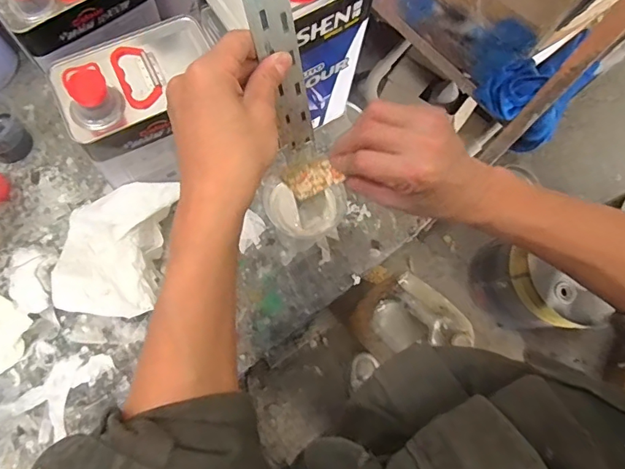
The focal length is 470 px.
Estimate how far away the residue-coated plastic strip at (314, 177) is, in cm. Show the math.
Edge pixels: (294, 197), (341, 173)
Real size ≈ 4.3 cm
Size in the image = sqrt((341 - 294)^2 + (197 - 173)^2) = 53 px
Distance = focal length * real size / size in the image = 470 * 4.3 / 53 = 38.1 cm
